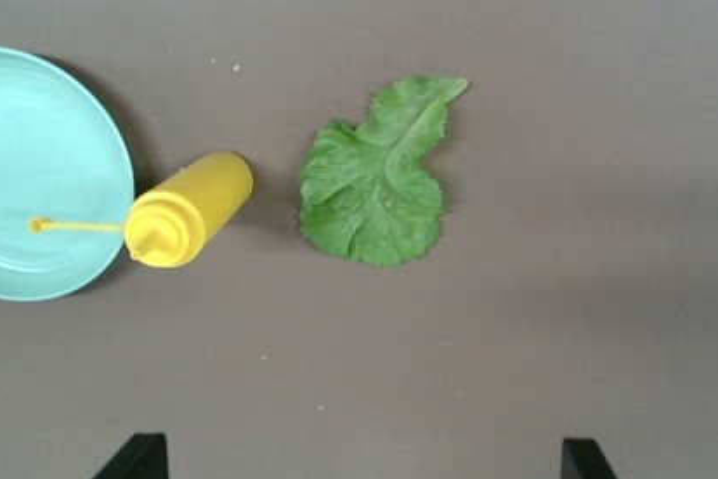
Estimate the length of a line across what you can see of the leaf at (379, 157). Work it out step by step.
Physical size ~ 14.1 cm
Edge pixels: (359, 260), (393, 86)
Size in the image = sqrt((393 - 359)**2 + (260 - 86)**2) = 177 px
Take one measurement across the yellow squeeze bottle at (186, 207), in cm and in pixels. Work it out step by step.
Physical size ~ 4.5 cm
Edge pixels: (161, 182), (214, 235)
Size in the image = sqrt((214 - 161)**2 + (235 - 182)**2) = 75 px
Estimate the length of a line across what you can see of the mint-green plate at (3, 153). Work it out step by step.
Physical size ~ 19.6 cm
Edge pixels: (3, 49), (3, 297)
Size in the image = 297 - 49 = 248 px
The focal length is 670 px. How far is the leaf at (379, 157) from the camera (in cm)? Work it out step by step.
Distance = focal length * physical size / size in the image = 670 * 14.1 / 177 = 53.4 cm
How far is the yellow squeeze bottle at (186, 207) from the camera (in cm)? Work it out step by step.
Distance = focal length * physical size / size in the image = 670 * 4.5 / 75 = 40.2 cm
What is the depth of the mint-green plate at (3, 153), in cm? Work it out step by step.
Distance = focal length * physical size / size in the image = 670 * 19.6 / 248 = 53.0 cm
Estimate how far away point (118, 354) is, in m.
0.575
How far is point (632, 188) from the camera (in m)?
0.533
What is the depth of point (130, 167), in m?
0.504
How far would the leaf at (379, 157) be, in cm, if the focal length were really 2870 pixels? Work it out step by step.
Distance = focal length * physical size / size in the image = 2870 * 14.1 / 177 = 228.6 cm
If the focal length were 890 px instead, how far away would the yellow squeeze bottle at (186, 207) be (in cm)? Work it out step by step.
Distance = focal length * physical size / size in the image = 890 * 4.5 / 75 = 53.4 cm
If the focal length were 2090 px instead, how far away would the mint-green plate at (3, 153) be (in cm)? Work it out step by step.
Distance = focal length * physical size / size in the image = 2090 * 19.6 / 248 = 165.2 cm
